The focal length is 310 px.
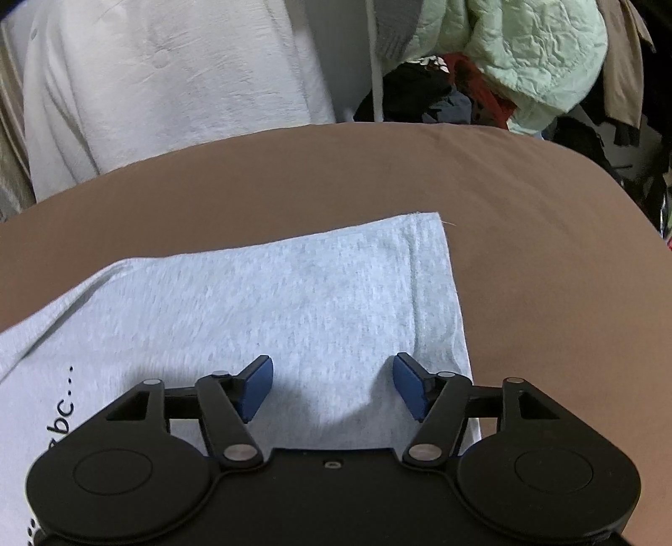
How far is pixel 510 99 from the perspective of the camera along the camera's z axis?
1.877ft

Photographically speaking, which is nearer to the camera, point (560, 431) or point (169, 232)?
point (560, 431)

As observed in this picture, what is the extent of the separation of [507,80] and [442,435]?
0.814 meters

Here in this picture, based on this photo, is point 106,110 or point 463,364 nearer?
point 463,364

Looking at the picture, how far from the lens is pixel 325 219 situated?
0.829ft

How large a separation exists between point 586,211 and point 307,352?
317 mm

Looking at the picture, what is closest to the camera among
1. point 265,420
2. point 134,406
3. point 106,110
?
point 134,406

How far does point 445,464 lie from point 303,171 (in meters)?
0.301

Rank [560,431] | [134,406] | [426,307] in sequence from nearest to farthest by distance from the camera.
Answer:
1. [560,431]
2. [134,406]
3. [426,307]

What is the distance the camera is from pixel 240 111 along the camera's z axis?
1.656ft

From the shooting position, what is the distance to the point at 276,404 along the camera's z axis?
0.515 feet

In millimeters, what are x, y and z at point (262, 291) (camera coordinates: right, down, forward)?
(-45, 1, 204)

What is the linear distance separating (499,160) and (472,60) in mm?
519

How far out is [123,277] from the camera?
0.750ft

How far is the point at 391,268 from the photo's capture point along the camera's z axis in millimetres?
203

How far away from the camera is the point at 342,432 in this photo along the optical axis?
146 mm

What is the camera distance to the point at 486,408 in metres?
0.084

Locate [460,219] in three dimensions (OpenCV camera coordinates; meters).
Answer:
(0.109, -0.059, 0.239)

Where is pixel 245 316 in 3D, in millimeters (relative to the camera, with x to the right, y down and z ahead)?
(-54, 17, 193)

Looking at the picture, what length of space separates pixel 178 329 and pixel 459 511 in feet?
0.642

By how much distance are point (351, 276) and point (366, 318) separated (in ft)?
0.110

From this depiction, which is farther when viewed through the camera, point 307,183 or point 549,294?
point 307,183

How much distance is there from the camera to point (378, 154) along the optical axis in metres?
0.315
